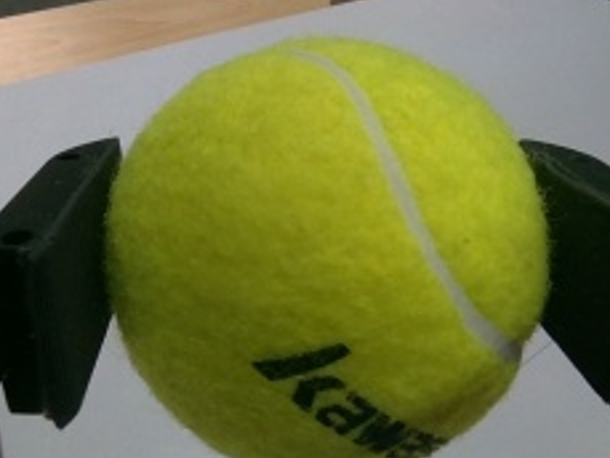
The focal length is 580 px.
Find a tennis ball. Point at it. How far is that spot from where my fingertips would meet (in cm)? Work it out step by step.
Where the fingertips would meet: pixel (305, 204), depth ≈ 10.8 cm
Tennis ball: pixel (328, 222), depth ≈ 7.2 cm
Ahead = object depth - fingertip depth = 7.2 - 10.8 = -3.6 cm
Right of the fingertips ≈ 0.1 cm
Down from the fingertips ≈ 0.4 cm
Distance = √(ahead² + right² + down²) = √((-3.6)² + 0.1² + 0.4²) = 3.6 cm
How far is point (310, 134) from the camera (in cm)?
7.5
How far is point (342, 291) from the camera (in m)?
0.073
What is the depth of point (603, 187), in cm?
8.9
